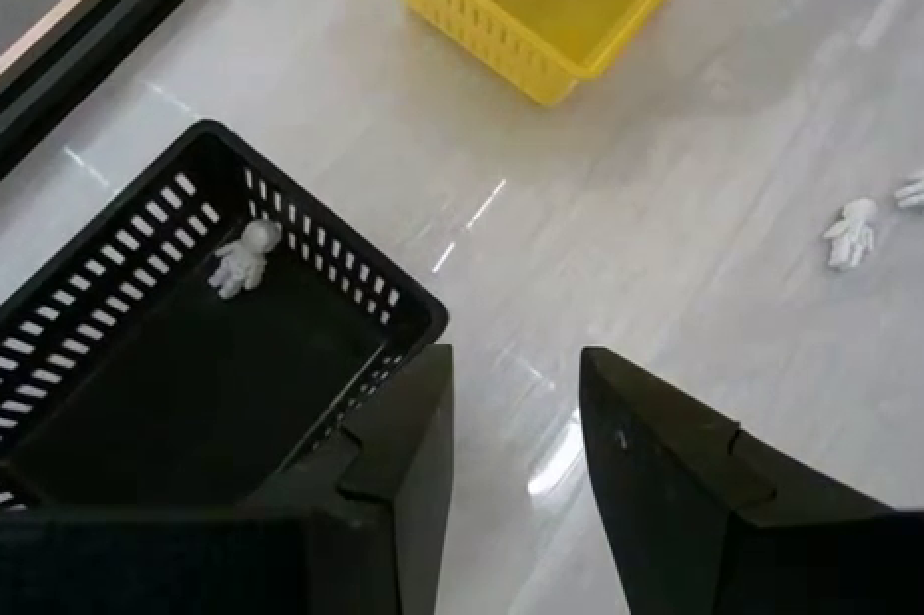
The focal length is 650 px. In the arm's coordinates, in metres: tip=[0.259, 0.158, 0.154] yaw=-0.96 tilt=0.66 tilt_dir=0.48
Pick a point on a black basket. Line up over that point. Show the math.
Black basket: pixel (120, 377)
Going straight down, the gripper lands at: (449, 430)
Error right in the image: about -0.127 m
Error up in the image: about 0.018 m
Image right, in the arm's axes = (cos(yaw), sin(yaw)) = (cos(-0.96), sin(-0.96)) = (0.574, -0.819)
Image up, in the arm's axes = (-sin(yaw), cos(yaw)) = (0.819, 0.574)
Move = error right * image right + error up * image up = -0.127 * (0.574, -0.819) + 0.018 * (0.819, 0.574) = (-0.058, 0.114) m
Target = tip + move = (0.259, 0.158) + (-0.058, 0.114) = (0.201, 0.272) m
Distance to move = sqrt((-0.058)^2 + 0.114^2) = 0.128 m
Already lined up (within 0.02 m)? 0.128 >= 0.02, so no
